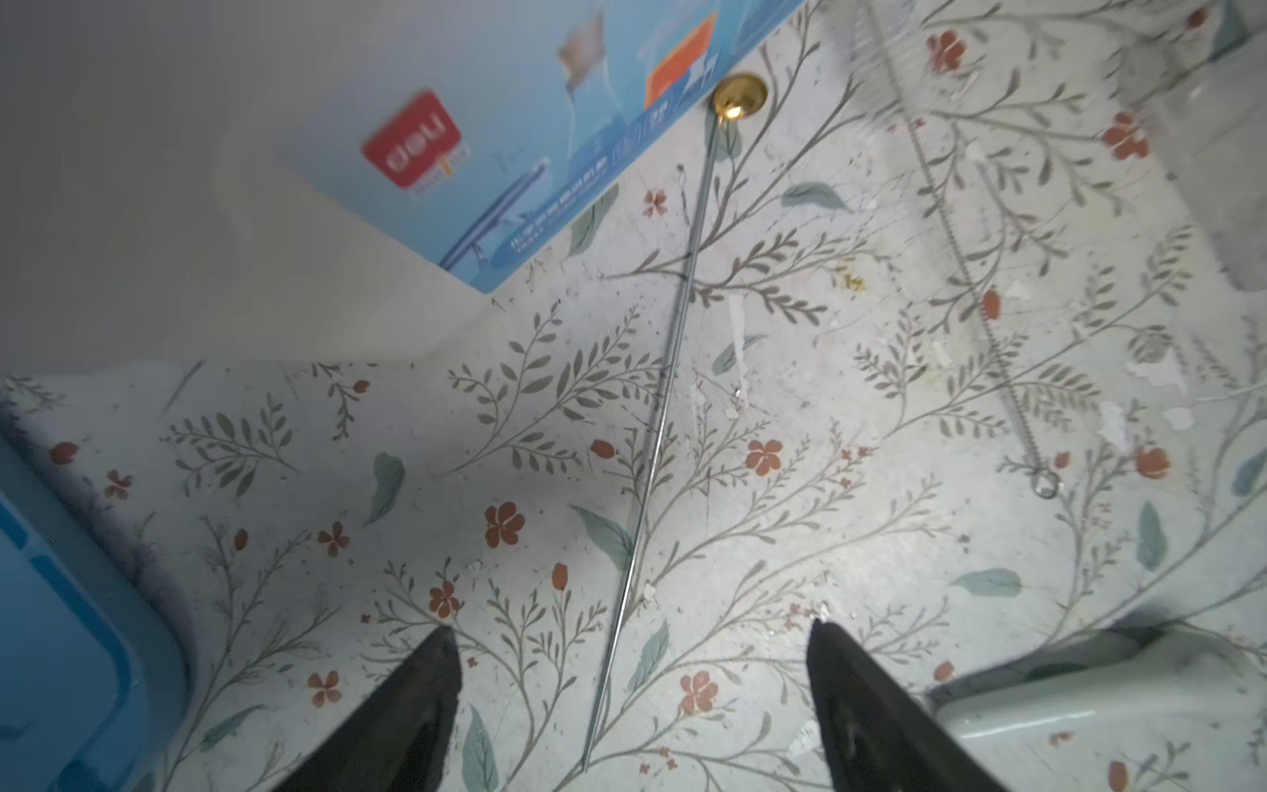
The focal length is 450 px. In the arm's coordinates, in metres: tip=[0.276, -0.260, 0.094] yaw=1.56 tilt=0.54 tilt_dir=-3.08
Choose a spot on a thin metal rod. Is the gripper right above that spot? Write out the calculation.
Thin metal rod: pixel (701, 204)
Going straight down, the gripper lands at: (638, 552)
Error right in the image ~ 0.025 m
Error up in the image ~ 0.127 m
Image right, in the arm's axes = (cos(yaw), sin(yaw)) = (cos(1.56), sin(1.56)) = (0.011, 1.000)
Image up, in the arm's axes = (-sin(yaw), cos(yaw)) = (-1.000, 0.011)
Move = error right * image right + error up * image up = 0.025 * (0.011, 1.000) + 0.127 * (-1.000, 0.011) = (-0.127, 0.026) m
New position = tip + move = (0.276, -0.260) + (-0.127, 0.026) = (0.149, -0.234) m
Distance to move = sqrt((-0.127)**2 + 0.026**2) = 0.130 m
Lined up (within 0.02 m)? 0.130 >= 0.02, so no
